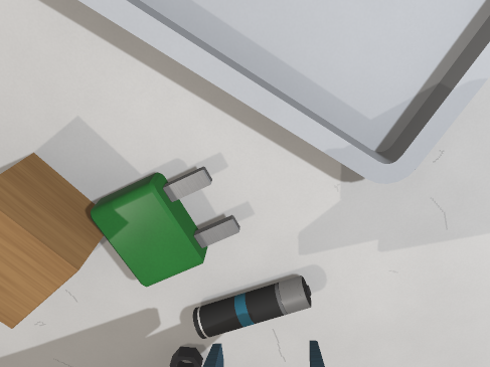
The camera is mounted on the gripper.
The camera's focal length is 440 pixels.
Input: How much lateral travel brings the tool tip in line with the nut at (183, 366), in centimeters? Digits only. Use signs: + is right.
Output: -4.3
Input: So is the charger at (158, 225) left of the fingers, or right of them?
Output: left
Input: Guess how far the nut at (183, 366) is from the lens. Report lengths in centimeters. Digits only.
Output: 21.4
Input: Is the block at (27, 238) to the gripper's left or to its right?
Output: left
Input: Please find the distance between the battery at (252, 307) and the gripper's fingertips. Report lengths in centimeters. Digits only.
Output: 3.7
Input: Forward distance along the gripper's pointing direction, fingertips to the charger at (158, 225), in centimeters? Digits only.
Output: 3.2
